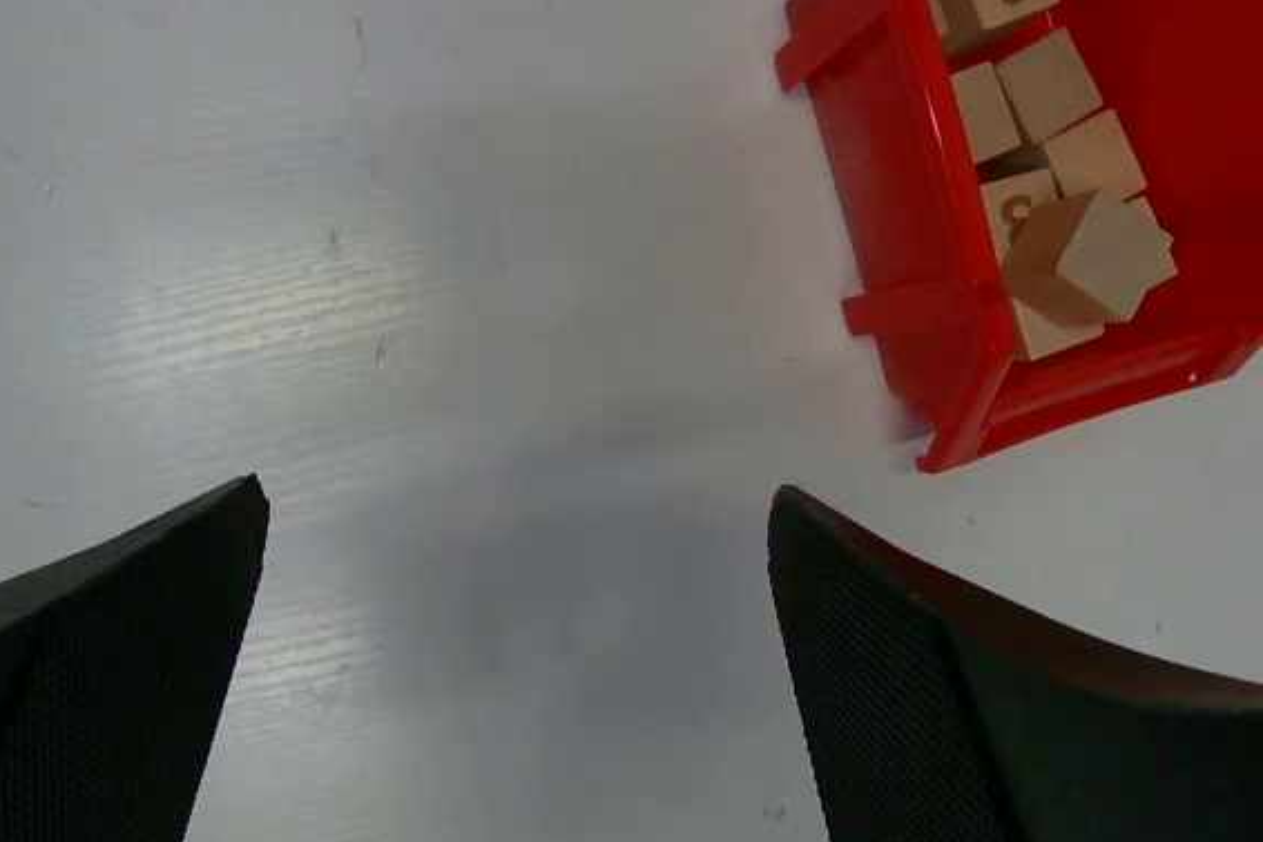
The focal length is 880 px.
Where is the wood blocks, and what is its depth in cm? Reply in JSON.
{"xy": [1052, 97], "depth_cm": 28.7}
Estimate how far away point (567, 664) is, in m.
0.297
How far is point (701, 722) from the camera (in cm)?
30.3
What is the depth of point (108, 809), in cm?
9.8
